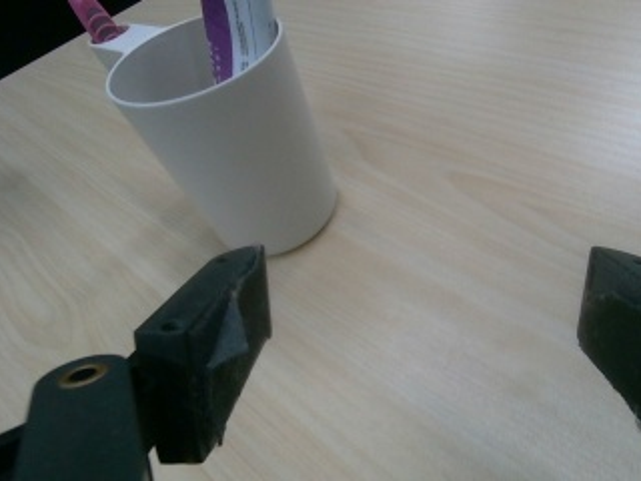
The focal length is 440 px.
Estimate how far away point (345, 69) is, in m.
0.336
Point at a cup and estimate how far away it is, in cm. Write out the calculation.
Location: (227, 133)
Opposite edges: (156, 155), (307, 106)
Size in the image = sqrt((307 - 156)^2 + (155 - 106)^2) = 159 px
Real size: about 6.7 cm
Depth = focal length * real size / size in the image = 440 * 6.7 / 159 = 18.5 cm
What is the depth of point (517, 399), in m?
0.163
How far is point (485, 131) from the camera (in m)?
0.259
